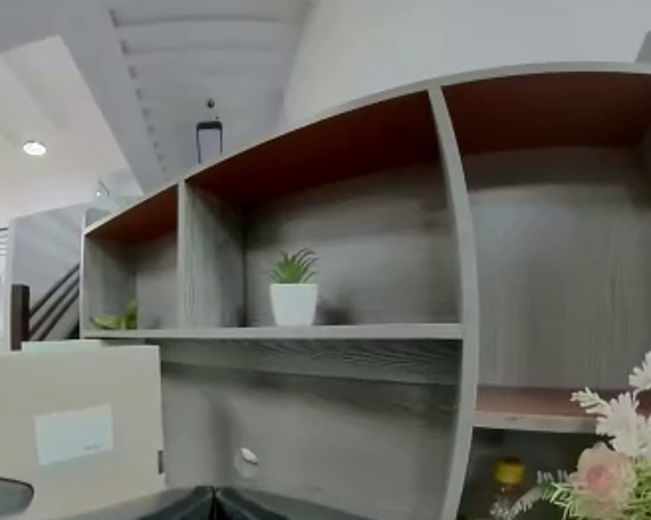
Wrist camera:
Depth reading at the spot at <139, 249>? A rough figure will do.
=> 585 millimeters
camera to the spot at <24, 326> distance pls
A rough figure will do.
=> 1907 millimeters
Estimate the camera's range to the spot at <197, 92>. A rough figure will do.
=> 2126 millimeters
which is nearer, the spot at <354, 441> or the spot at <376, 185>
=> the spot at <354, 441>
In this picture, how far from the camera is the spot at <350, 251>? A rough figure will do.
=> 418 millimeters
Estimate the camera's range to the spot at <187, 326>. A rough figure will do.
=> 336 millimeters
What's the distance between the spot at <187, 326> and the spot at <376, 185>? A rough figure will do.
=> 306 millimeters
